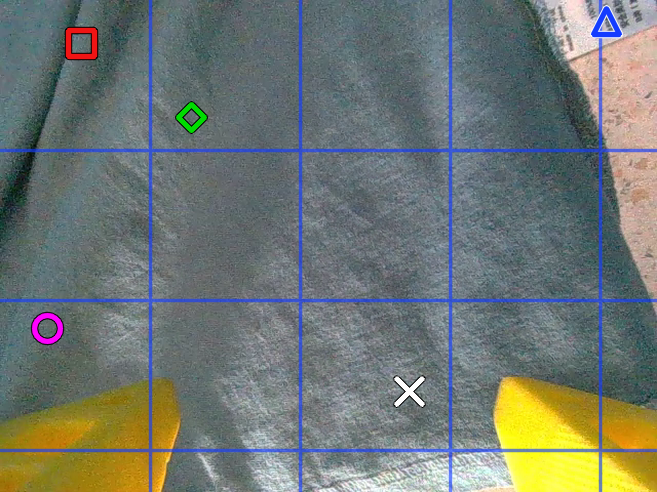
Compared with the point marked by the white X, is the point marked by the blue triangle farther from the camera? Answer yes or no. No.
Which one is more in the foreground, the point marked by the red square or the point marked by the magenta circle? The point marked by the red square.
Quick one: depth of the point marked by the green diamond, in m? 0.149 metres.
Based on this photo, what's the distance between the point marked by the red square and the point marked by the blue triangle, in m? 0.180 metres.
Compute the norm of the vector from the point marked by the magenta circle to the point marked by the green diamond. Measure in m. 0.125 metres.
